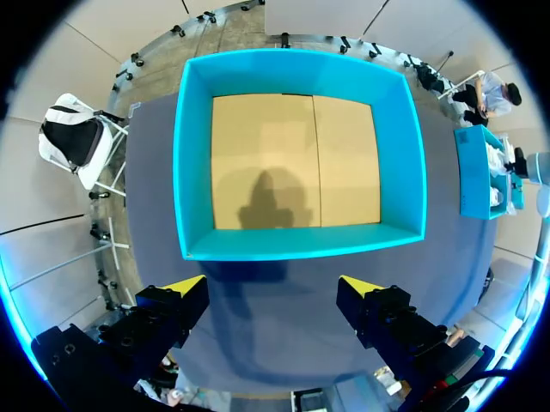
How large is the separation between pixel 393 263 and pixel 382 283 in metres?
0.06

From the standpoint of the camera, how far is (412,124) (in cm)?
21.3

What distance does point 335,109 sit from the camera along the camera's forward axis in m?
0.33

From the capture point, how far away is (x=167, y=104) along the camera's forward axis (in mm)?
320

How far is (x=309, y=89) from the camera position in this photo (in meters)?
0.30

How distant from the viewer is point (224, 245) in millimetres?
252

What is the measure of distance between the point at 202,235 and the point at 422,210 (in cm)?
36.2

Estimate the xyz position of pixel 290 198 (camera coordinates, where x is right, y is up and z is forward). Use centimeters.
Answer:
(3.1, 2.2, 34.5)

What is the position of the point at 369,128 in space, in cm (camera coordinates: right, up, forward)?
(21.2, 18.2, 33.4)

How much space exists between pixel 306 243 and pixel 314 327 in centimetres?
29.0

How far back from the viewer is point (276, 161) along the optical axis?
1.106 ft

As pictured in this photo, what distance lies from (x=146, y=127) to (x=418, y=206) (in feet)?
1.91

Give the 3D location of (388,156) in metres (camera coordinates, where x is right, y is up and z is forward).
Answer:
(0.235, 0.110, 0.308)

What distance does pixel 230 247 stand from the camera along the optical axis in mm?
242

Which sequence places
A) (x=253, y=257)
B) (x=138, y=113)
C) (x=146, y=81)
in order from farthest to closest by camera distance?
1. (x=146, y=81)
2. (x=138, y=113)
3. (x=253, y=257)

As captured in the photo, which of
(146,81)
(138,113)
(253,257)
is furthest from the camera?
(146,81)

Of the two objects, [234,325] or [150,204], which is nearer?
[150,204]

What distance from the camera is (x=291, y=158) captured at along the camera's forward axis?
1.107ft

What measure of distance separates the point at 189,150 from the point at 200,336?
46.5cm

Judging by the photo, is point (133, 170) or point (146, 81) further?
point (146, 81)

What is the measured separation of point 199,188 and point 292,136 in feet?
0.65

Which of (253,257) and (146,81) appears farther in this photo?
(146,81)

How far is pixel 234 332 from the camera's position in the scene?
0.38 meters
